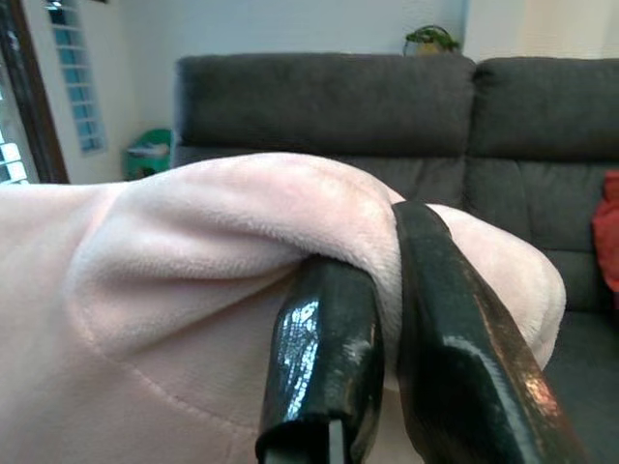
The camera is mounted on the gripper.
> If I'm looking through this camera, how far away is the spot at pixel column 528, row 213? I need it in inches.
33.0
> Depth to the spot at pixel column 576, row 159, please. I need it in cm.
82.7
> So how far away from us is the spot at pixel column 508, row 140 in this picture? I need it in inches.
32.9
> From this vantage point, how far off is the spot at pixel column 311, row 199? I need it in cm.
7.3
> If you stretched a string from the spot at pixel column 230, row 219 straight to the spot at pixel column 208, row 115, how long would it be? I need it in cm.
87.1
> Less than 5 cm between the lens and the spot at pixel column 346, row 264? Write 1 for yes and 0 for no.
0
